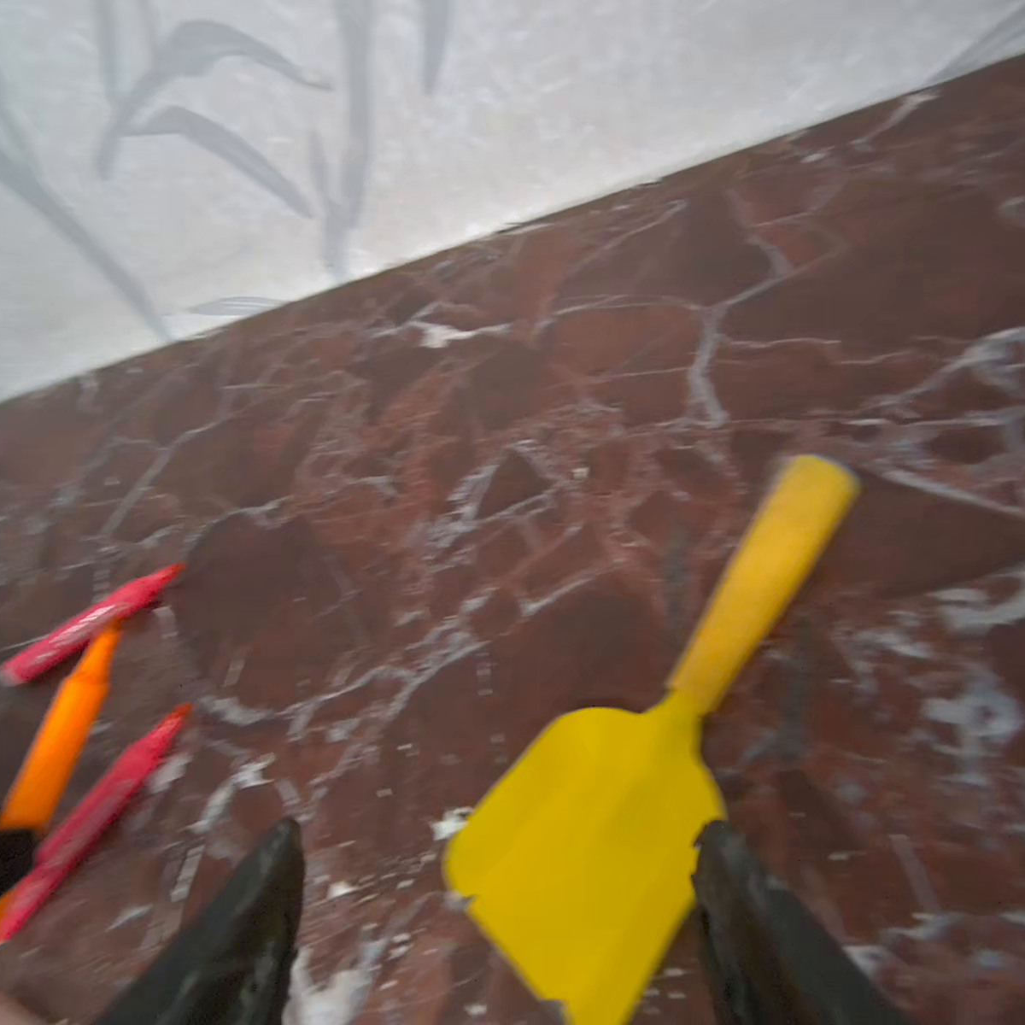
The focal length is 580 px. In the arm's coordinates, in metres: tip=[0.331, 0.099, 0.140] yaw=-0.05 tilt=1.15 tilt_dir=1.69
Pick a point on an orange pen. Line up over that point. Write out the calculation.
Orange pen: at (55, 752)
Where the gripper would land: (616, 913)
Error right in the image: about -0.204 m
Error up in the image: about 0.054 m
Image right, in the arm's axes = (cos(yaw), sin(yaw)) = (cos(-0.05), sin(-0.05)) = (0.999, -0.050)
Image up, in the arm's axes = (-sin(yaw), cos(yaw)) = (0.050, 0.999)
Move = error right * image right + error up * image up = -0.204 * (0.999, -0.050) + 0.054 * (0.050, 0.999) = (-0.201, 0.064) m
Goal = tip + move = (0.331, 0.099) + (-0.201, 0.064) = (0.130, 0.163) m
Length of the move = sqrt((-0.201)^2 + 0.064^2) = 0.211 m
Lined up already (within 0.02 m)? 0.211 >= 0.02, so no
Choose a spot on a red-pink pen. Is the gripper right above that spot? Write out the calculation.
Red-pink pen: at (134, 595)
Where the gripper would land: (616, 913)
Error right in the image: about -0.272 m
Error up in the image: about 0.165 m
Image right, in the arm's axes = (cos(yaw), sin(yaw)) = (cos(-0.05), sin(-0.05)) = (0.999, -0.050)
Image up, in the arm's axes = (-sin(yaw), cos(yaw)) = (0.050, 0.999)
Move = error right * image right + error up * image up = -0.272 * (0.999, -0.050) + 0.165 * (0.050, 0.999) = (-0.263, 0.178) m
Goal = tip + move = (0.331, 0.099) + (-0.263, 0.178) = (0.068, 0.277) m
Length of the move = sqrt((-0.263)^2 + 0.178^2) = 0.318 m
Lined up (within 0.02 m)? 0.318 >= 0.02, so no
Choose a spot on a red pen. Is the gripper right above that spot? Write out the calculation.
Red pen: at (78, 834)
Where the gripper would land: (616, 913)
Error right in the image: about -0.251 m
Error up in the image: about 0.039 m
Image right, in the arm's axes = (cos(yaw), sin(yaw)) = (cos(-0.05), sin(-0.05)) = (0.999, -0.050)
Image up, in the arm's axes = (-sin(yaw), cos(yaw)) = (0.050, 0.999)
Move = error right * image right + error up * image up = -0.251 * (0.999, -0.050) + 0.039 * (0.050, 0.999) = (-0.249, 0.052) m
Goal = tip + move = (0.331, 0.099) + (-0.249, 0.052) = (0.082, 0.151) m
Length of the move = sqrt((-0.249)^2 + 0.052^2) = 0.254 m
Lined up (within 0.02 m)? 0.254 >= 0.02, so no
